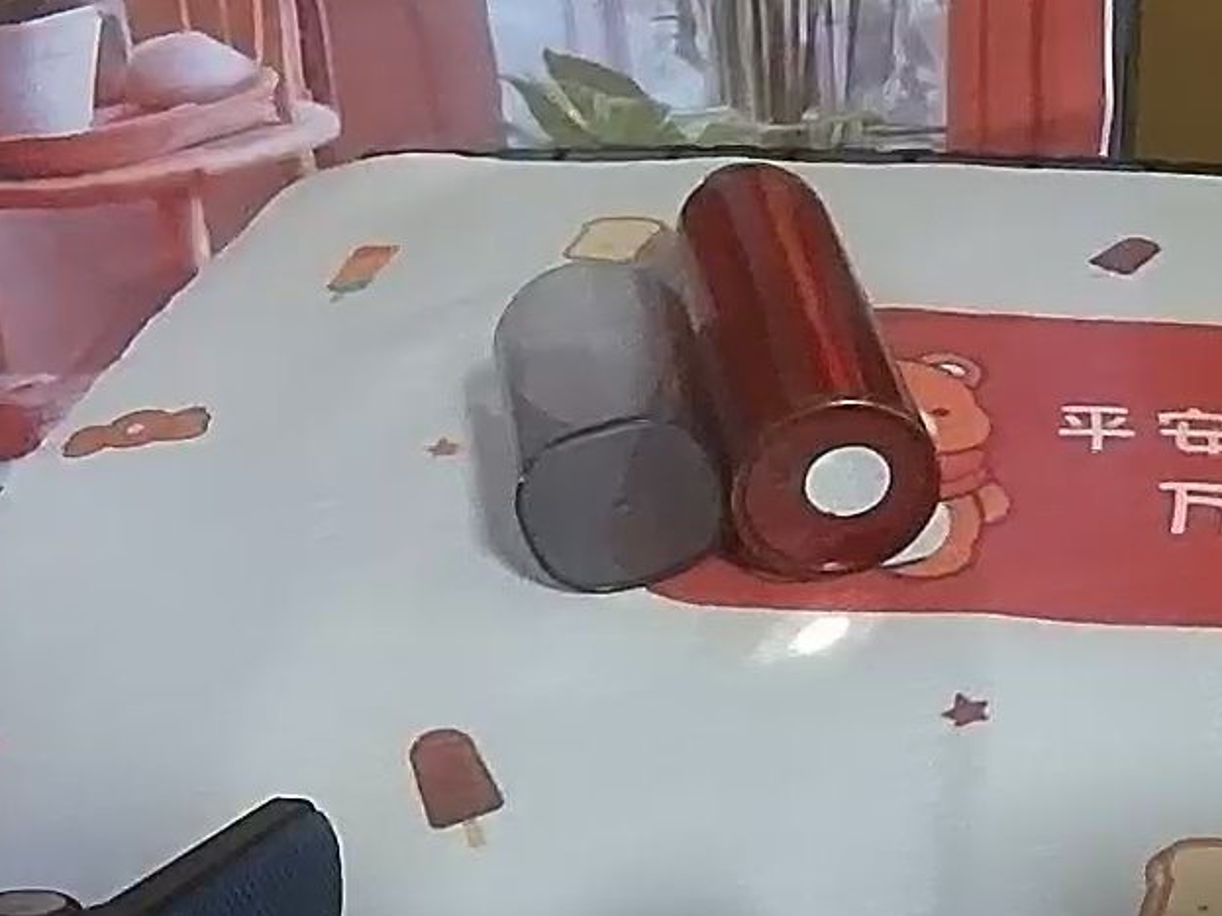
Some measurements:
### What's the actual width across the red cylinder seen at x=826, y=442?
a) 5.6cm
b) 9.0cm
a

